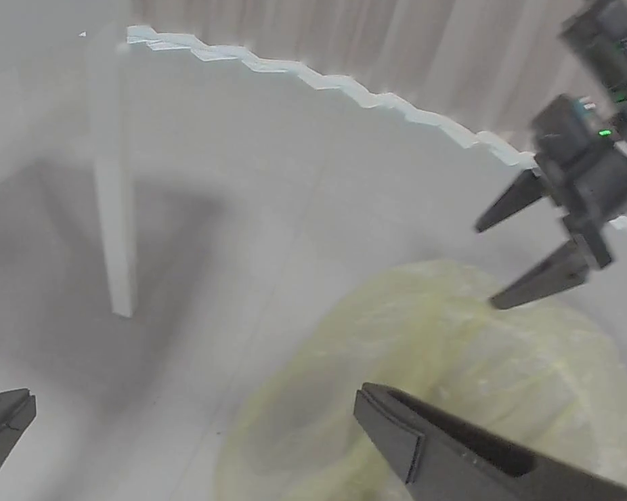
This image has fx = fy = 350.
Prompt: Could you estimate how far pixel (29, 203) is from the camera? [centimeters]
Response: Somewhere near 45.6cm.

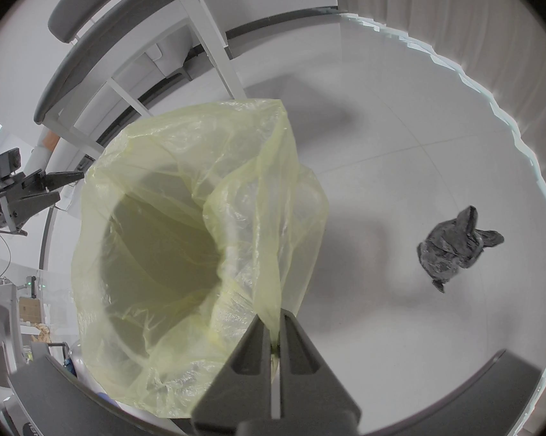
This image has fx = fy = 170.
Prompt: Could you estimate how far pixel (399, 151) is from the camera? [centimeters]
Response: Somewhere near 34.0cm.

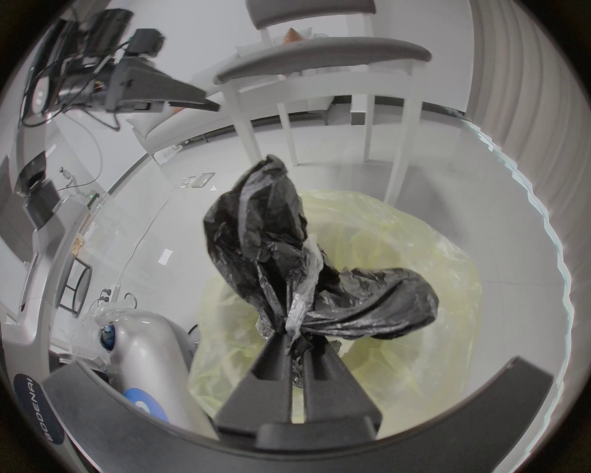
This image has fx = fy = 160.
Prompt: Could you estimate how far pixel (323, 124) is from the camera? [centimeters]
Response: Somewhere near 101.8cm.

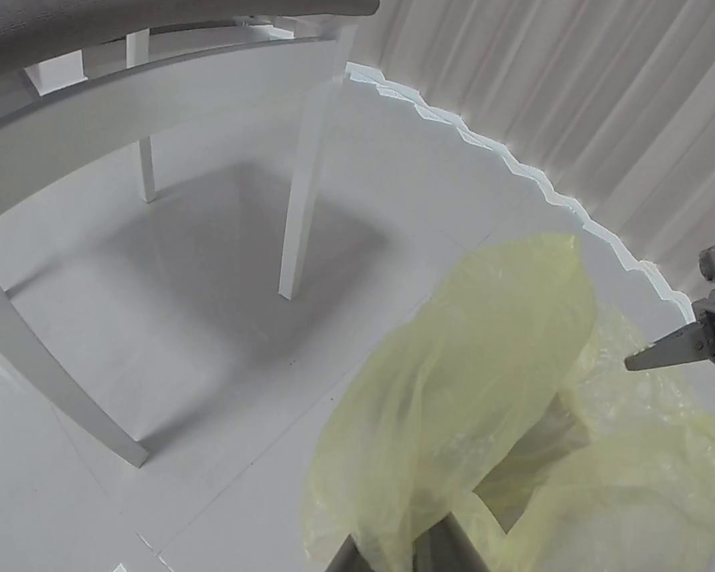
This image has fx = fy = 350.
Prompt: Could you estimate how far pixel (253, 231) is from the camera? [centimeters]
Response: Somewhere near 66.2cm.

